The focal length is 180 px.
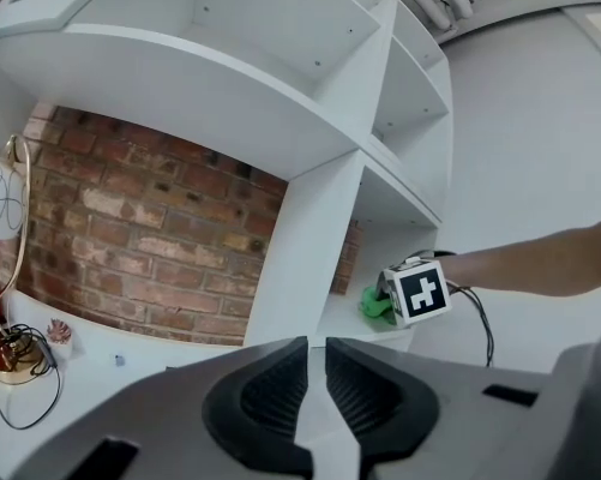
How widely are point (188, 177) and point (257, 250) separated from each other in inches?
9.71

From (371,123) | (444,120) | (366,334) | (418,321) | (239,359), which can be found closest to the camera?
(239,359)

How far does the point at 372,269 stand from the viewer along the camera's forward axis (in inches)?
18.33

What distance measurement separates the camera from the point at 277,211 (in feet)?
1.615

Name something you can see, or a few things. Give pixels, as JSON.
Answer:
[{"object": "brick wall", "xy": [137, 241]}]

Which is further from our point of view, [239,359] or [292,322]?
[292,322]

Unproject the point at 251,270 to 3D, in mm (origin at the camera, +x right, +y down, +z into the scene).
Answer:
(-131, 81, 473)

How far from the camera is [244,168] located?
440 mm

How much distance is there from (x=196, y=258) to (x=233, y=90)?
1.198 feet

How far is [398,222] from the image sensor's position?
0.407 metres

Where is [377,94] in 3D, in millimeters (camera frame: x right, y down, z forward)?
(110, -221, 217)

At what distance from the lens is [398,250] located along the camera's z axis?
1.339 ft

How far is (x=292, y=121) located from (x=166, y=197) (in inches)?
13.50

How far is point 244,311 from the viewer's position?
0.471m

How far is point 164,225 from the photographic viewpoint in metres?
0.373

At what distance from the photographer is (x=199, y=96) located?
0.185m

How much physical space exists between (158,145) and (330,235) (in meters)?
0.446

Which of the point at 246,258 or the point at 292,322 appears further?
the point at 246,258
